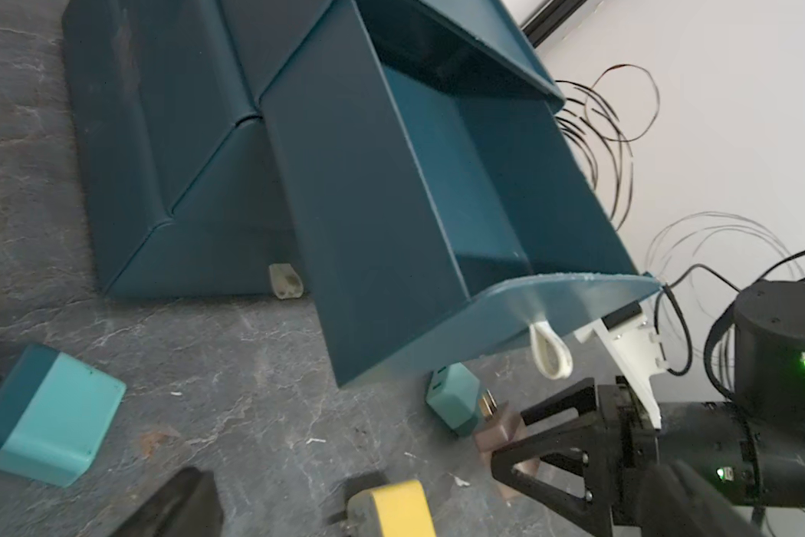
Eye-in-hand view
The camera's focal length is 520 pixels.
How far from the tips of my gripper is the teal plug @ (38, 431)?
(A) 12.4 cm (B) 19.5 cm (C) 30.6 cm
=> B
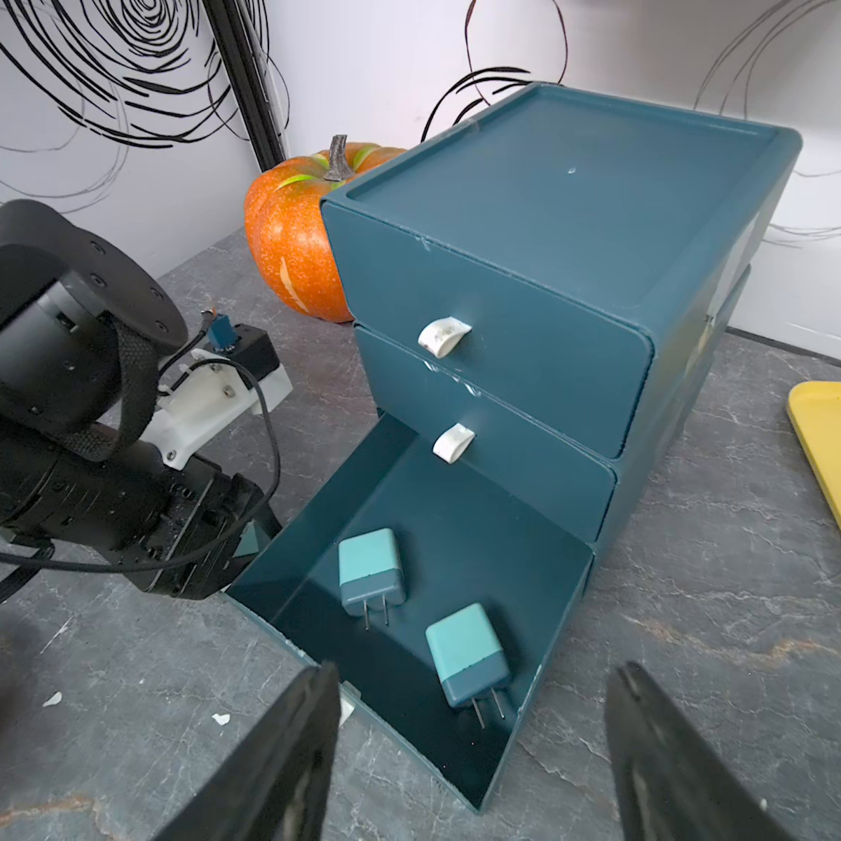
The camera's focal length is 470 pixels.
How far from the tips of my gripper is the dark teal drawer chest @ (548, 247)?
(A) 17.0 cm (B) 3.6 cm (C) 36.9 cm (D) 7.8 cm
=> A
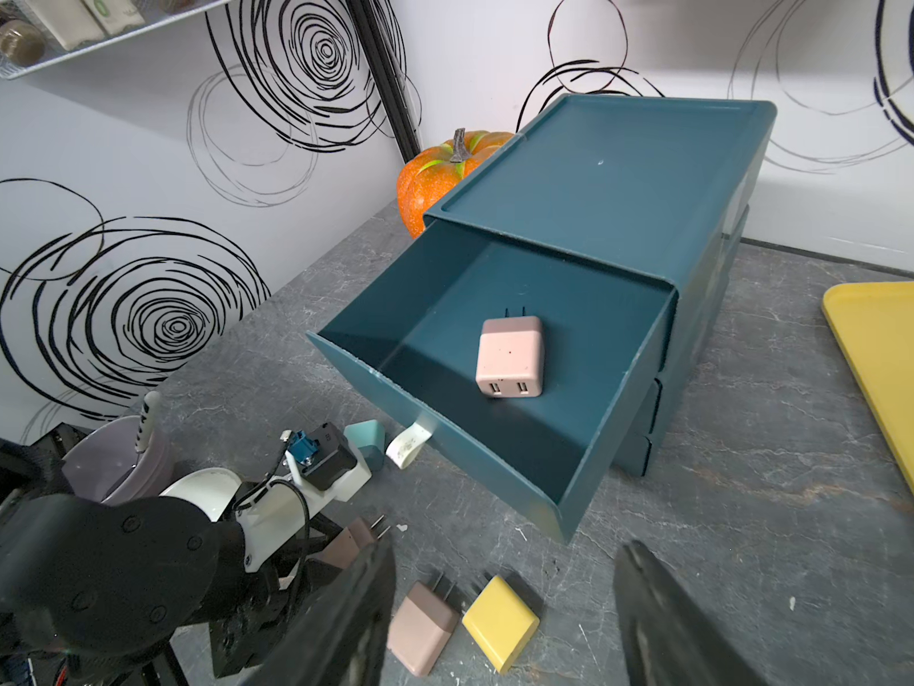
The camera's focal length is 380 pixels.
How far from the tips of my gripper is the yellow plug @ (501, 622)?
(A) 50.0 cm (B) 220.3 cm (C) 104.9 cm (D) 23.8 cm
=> D
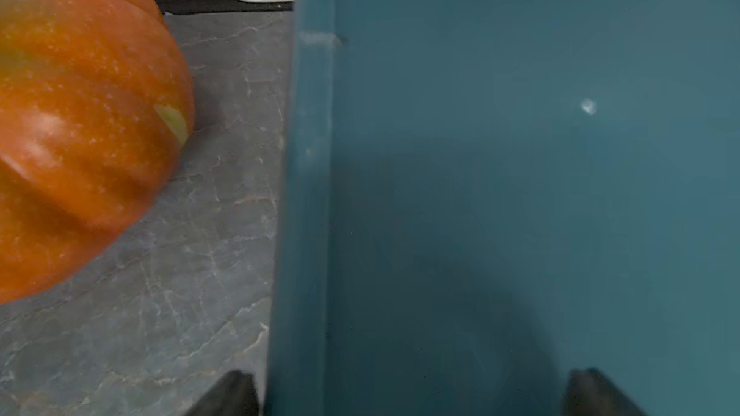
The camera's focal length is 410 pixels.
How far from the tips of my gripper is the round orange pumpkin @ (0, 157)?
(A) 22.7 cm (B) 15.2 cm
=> A
